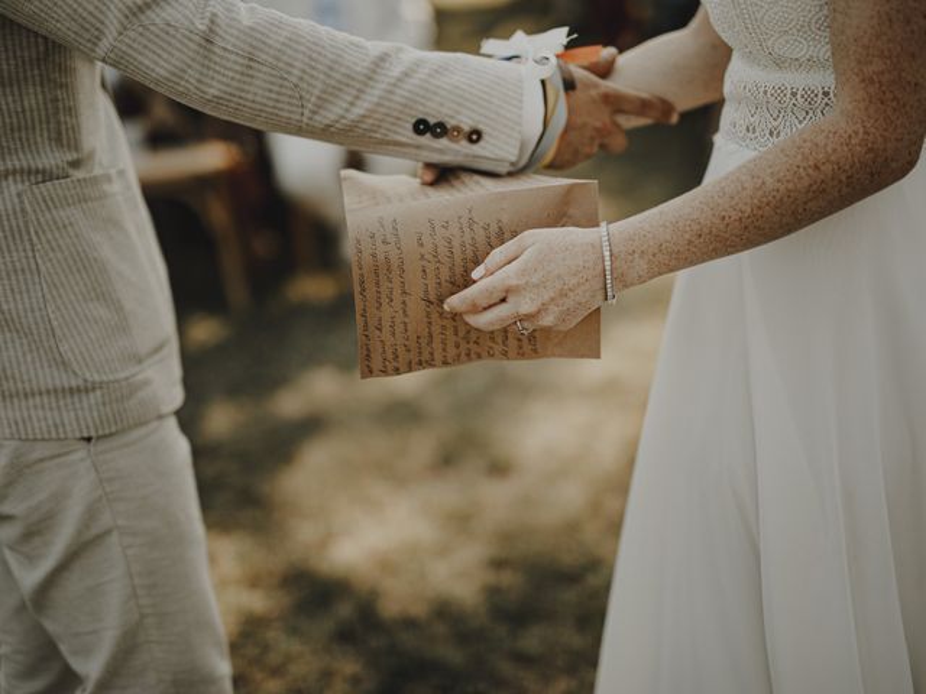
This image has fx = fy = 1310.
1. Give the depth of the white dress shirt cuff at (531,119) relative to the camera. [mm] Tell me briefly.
1064 millimeters, roughly.
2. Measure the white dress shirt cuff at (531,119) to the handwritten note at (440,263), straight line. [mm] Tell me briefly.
Estimated: 160 millimeters.
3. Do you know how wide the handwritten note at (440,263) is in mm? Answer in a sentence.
It measures about 190 millimeters.
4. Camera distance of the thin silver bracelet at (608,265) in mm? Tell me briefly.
Looks like 957 millimeters.
